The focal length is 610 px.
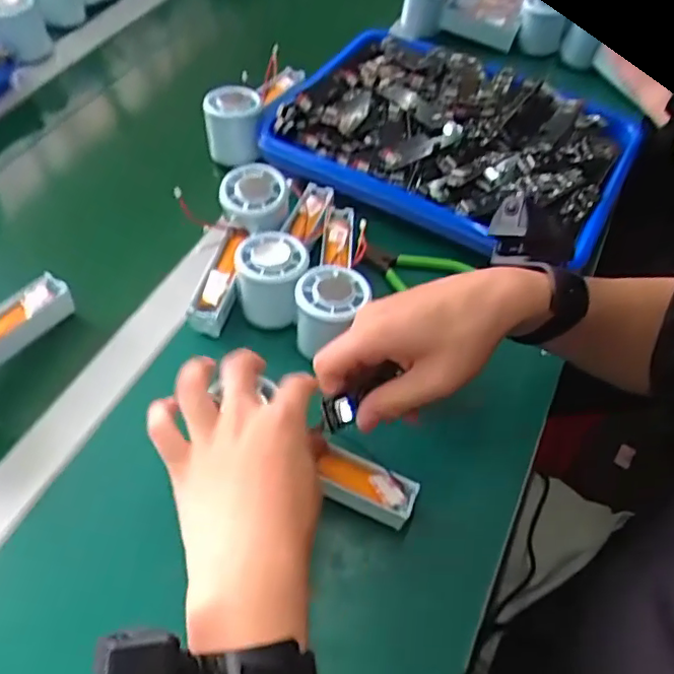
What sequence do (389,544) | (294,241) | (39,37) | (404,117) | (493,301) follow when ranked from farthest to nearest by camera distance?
(39,37) > (404,117) > (294,241) > (389,544) > (493,301)

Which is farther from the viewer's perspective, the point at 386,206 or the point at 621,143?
the point at 621,143

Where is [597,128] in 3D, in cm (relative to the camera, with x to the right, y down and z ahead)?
(26.5, -21.2, 62.3)

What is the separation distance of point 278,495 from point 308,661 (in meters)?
0.08

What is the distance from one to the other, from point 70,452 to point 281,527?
24.4 centimetres

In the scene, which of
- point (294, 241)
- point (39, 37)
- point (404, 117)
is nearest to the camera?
point (294, 241)

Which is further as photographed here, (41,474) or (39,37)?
(39,37)

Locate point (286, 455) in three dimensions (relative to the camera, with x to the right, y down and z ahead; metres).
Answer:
(-0.027, 0.063, 0.327)

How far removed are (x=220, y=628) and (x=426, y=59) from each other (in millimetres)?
610

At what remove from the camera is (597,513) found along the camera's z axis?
0.57 meters

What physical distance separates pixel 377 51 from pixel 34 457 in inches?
22.37

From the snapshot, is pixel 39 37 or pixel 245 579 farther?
pixel 39 37

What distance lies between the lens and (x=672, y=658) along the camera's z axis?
0.882 feet

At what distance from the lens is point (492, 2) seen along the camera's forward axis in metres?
0.84

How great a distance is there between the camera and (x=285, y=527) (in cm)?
29.9

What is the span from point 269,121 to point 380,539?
41.1 centimetres

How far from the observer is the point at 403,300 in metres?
0.38

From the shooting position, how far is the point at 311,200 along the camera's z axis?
561 millimetres

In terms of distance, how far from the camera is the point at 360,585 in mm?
404

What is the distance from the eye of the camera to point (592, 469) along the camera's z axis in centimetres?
132.6

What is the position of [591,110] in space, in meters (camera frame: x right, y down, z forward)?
(0.266, -0.237, 0.640)

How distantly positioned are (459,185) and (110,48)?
1.733 feet

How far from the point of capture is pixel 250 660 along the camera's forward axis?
10.13 inches
